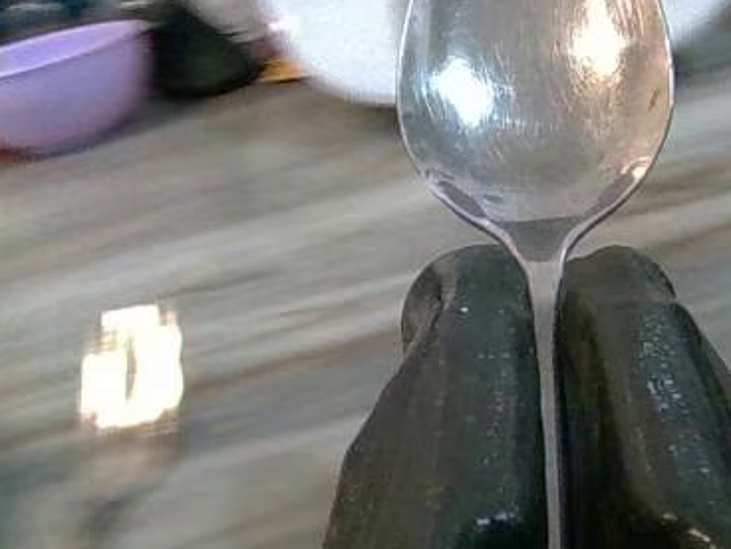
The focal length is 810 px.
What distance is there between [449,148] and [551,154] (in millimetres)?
15

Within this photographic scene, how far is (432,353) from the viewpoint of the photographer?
0.075 m

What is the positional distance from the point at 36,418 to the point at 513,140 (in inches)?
9.34

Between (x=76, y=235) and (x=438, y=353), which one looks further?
(x=76, y=235)

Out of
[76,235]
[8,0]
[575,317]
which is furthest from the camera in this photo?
[8,0]

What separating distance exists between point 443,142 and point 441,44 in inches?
0.59

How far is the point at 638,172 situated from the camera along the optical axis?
0.369 ft

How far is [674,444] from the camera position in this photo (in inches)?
2.37

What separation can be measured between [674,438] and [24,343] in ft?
1.144

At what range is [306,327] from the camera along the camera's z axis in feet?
1.054

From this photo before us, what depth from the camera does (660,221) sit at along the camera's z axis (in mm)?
327

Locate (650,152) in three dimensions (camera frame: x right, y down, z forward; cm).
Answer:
(4.1, -1.8, 11.3)

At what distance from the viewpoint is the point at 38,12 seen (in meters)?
0.653

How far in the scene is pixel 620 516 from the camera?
6.1cm

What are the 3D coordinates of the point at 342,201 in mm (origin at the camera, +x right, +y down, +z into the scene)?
(-11, -39, 442)

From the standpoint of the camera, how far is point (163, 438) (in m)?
0.273

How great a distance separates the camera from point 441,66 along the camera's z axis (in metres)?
0.121

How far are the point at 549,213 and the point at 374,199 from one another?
0.323m

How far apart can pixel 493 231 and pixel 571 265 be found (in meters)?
0.016

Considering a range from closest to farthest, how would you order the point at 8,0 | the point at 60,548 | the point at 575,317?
the point at 575,317, the point at 60,548, the point at 8,0

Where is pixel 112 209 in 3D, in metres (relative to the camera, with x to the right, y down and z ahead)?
(-0.155, -0.040, 0.527)

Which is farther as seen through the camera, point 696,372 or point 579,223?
point 579,223
